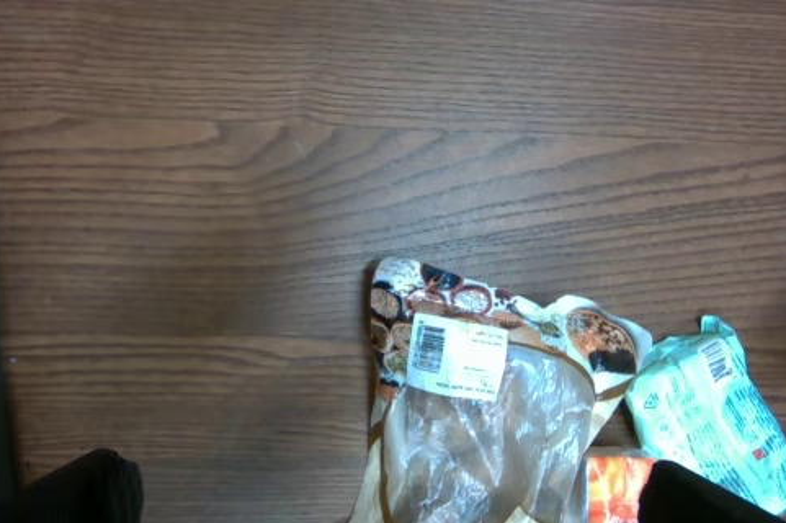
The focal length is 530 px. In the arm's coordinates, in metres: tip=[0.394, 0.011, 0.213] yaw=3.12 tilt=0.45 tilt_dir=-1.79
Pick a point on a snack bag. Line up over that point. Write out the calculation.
Snack bag: pixel (499, 366)
Going straight down, the gripper lands at: (349, 347)
Gap right in the image ≈ 0.074 m
Gap up in the image ≈ -0.004 m
Image right, in the arm's axes = (cos(yaw), sin(yaw)) = (cos(3.12), sin(3.12)) = (-1.000, 0.022)
Image up, in the arm's axes = (-sin(yaw), cos(yaw)) = (-0.022, -1.000)
Move = gap right × image right + gap up × image up = 0.074 × (-1.000, 0.022) + (-0.004) × (-0.022, -1.000) = (-0.074, 0.006) m
New position = tip + move = (0.394, 0.011) + (-0.074, 0.006) = (0.320, 0.017) m
Distance to move = √((-0.074)² + 0.006²) = 0.074 m
Already lined up (within 0.02 m)? 0.074 ≥ 0.02, so no
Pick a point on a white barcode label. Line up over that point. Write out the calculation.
White barcode label: pixel (458, 350)
Going straight down, the gripper lands at: (349, 347)
Gap right in the image ≈ 0.054 m
Gap up in the image ≈ 0.004 m
Image right, in the arm's axes = (cos(yaw), sin(yaw)) = (cos(3.12), sin(3.12)) = (-1.000, 0.022)
Image up, in the arm's axes = (-sin(yaw), cos(yaw)) = (-0.022, -1.000)
Move = gap right × image right + gap up × image up = 0.054 × (-1.000, 0.022) + 0.004 × (-0.022, -1.000) = (-0.054, -0.003) m
New position = tip + move = (0.394, 0.011) + (-0.054, -0.003) = (0.340, 0.008) m
Distance to move = √((-0.054)² + (-0.003)²) = 0.054 m
Already lined up (within 0.02 m)? 0.054 ≥ 0.02, so no
